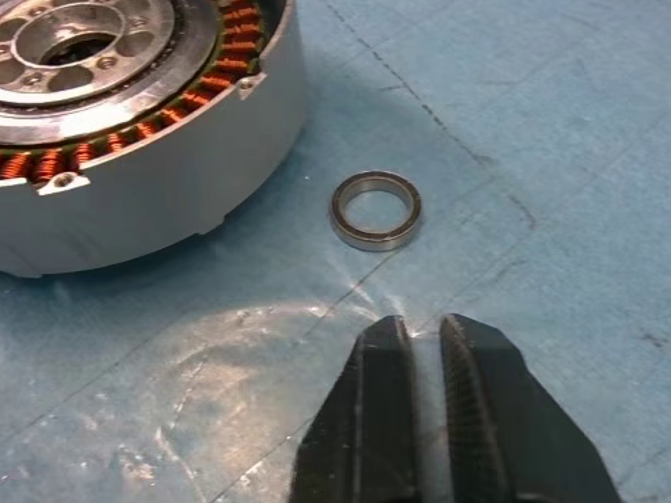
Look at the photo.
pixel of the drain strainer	no drain strainer in view
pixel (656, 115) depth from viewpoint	0.14 m
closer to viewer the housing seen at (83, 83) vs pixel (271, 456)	pixel (271, 456)
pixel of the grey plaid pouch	not in view
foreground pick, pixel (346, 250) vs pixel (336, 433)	pixel (336, 433)
